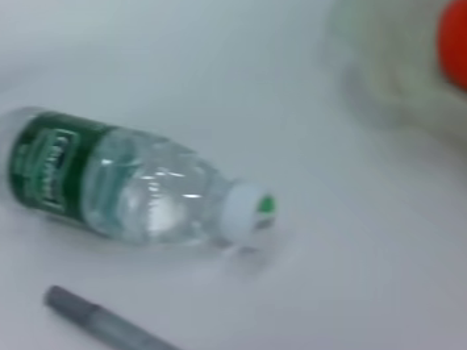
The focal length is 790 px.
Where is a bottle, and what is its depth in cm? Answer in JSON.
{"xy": [120, 180], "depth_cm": 42.5}
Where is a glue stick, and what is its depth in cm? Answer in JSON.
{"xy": [128, 341], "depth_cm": 38.7}
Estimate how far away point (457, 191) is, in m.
0.44
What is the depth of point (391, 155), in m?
0.47
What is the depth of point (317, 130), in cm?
50.2
